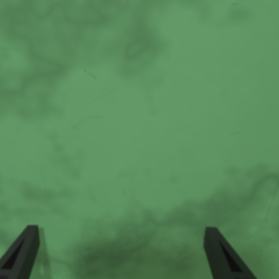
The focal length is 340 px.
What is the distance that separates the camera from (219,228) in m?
0.162

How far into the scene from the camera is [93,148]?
14.2 centimetres

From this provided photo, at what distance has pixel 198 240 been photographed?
16.5 centimetres

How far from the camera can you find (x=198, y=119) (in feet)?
0.457

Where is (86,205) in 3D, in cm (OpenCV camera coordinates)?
(-2.4, 3.0, 15.4)

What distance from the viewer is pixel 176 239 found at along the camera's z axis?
0.164 metres

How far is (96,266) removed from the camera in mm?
169

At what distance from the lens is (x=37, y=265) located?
16.7 centimetres

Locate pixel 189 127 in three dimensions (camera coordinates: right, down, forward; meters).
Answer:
(0.020, -0.005, 0.141)

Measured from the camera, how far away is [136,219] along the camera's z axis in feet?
0.519

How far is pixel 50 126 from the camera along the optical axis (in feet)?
0.451
